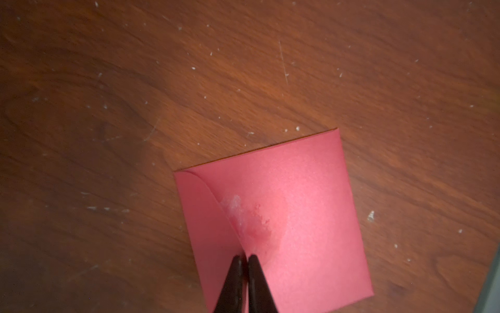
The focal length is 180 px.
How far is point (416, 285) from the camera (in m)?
0.127
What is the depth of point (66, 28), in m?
0.104
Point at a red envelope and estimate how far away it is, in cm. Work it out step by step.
Position in the image: (268, 202)
Opposite edges: (194, 254), (356, 214)
Size in pixels = √((356 − 194)² + (254 − 214)²) = 167 px
Physical size ≈ 11.0 cm
Distance from the camera = focal length × physical size ÷ size in pixels = 180 × 11.0 ÷ 167 = 11.9 cm
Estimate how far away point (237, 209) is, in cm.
11.2
